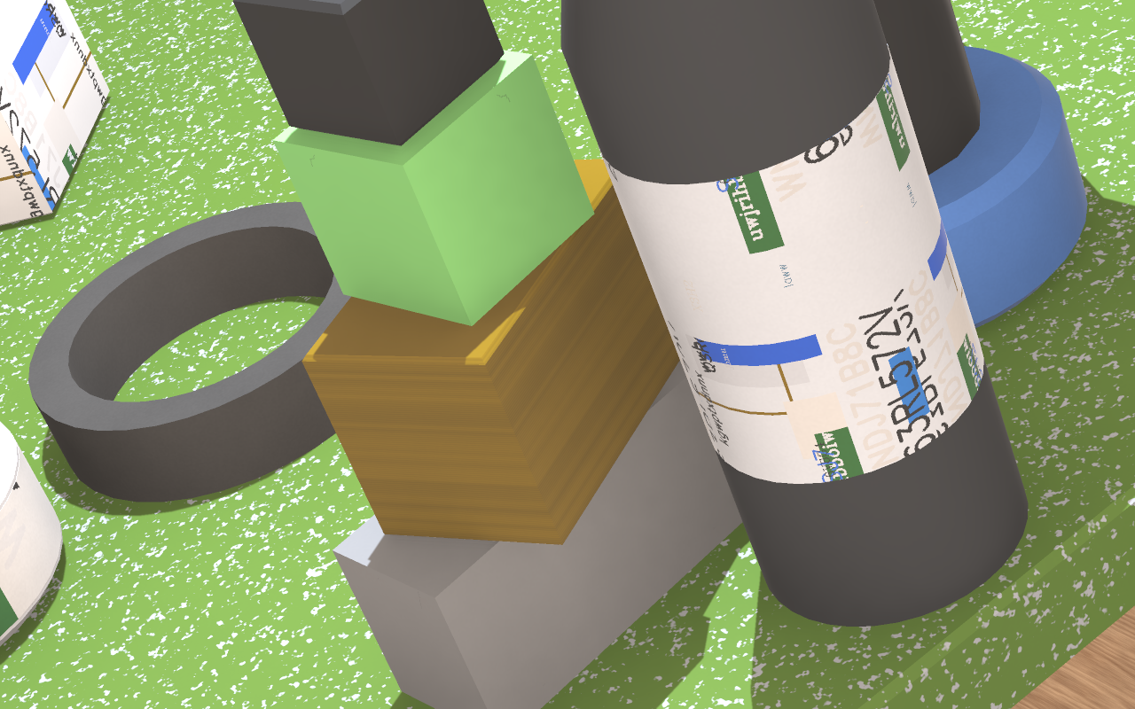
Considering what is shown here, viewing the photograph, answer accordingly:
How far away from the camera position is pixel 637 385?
0.600 metres

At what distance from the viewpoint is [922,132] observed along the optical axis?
653 millimetres

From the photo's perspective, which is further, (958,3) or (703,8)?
(958,3)

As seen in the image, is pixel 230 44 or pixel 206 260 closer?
pixel 206 260

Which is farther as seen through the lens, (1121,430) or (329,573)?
(329,573)

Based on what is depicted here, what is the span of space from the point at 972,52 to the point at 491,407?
0.201 meters

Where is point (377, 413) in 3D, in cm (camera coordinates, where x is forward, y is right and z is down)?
(57.4, -3.9, 1.2)

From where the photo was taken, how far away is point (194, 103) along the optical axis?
2.965 ft

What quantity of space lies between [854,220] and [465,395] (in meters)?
0.085

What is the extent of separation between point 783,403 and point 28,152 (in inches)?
14.73

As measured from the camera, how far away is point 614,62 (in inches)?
20.58

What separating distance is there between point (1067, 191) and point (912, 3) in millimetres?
64

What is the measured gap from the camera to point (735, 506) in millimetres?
631

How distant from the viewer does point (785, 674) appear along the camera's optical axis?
23.13 inches

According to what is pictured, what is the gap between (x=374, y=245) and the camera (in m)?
0.567

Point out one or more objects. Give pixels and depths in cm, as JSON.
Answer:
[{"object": "block", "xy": [502, 391], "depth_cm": 55.5}]

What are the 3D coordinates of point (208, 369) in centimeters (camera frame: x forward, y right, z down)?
(76.6, -9.8, 0.4)

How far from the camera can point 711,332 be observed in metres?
0.555
